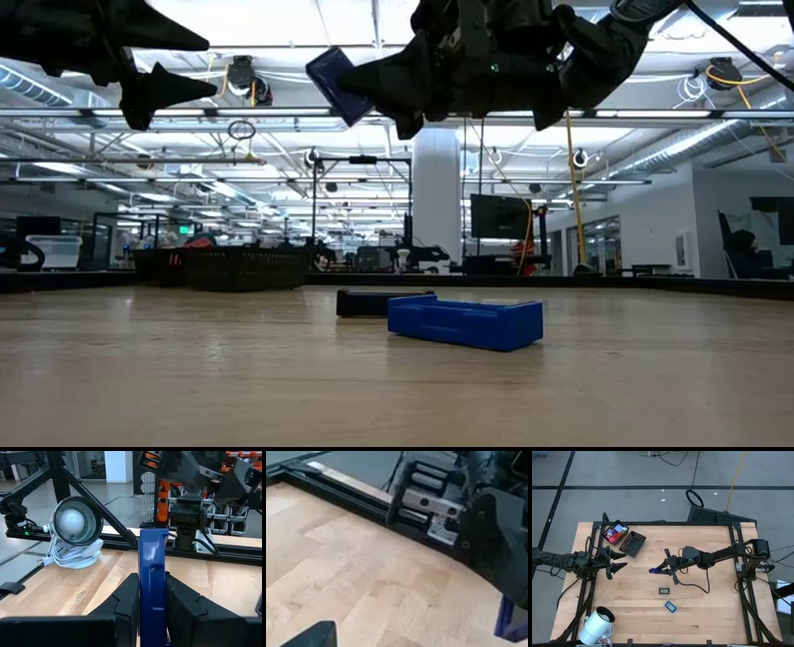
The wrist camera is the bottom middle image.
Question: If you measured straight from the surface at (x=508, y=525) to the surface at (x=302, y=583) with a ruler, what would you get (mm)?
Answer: 316 mm.

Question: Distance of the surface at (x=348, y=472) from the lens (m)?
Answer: 3.56 m.

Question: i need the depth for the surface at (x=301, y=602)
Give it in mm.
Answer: 490 mm.

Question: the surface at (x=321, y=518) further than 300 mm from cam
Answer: Yes.

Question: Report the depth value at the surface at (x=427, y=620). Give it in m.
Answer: 0.54 m.

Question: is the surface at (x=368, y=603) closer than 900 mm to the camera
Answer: Yes.

